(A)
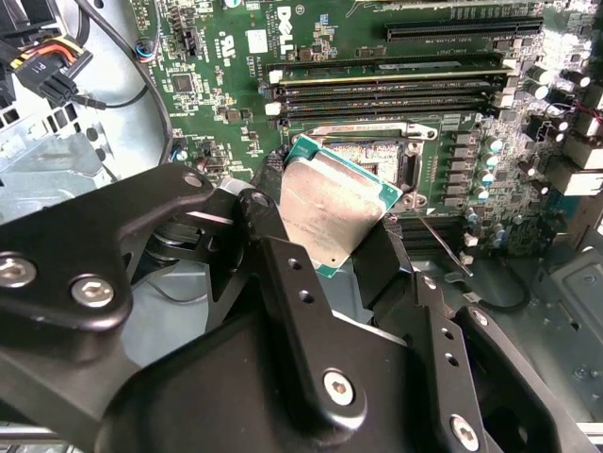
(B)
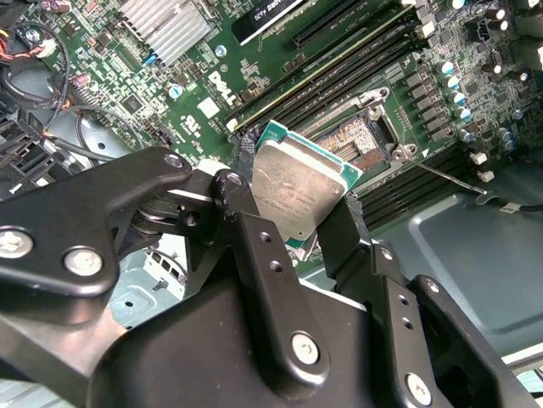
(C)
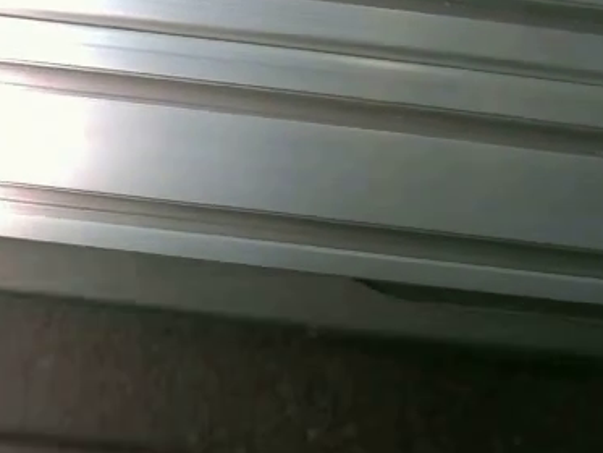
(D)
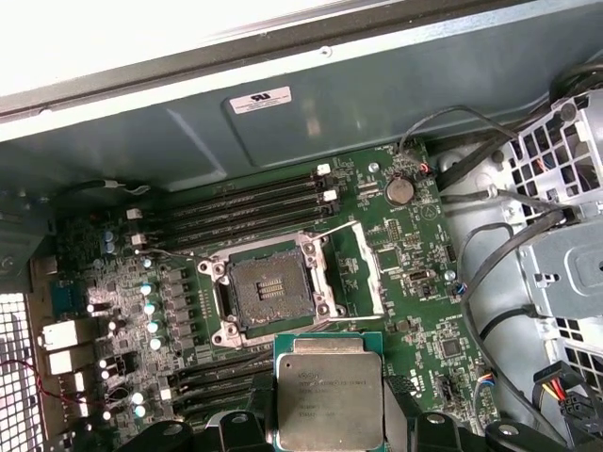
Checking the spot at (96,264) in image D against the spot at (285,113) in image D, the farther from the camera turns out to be the spot at (96,264) in image D.
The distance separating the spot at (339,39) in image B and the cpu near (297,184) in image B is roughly one hundred forty-four millimetres.
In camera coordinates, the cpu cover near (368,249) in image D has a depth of two hundred eighty-five millimetres.
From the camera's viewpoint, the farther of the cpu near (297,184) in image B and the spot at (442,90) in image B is the spot at (442,90) in image B.
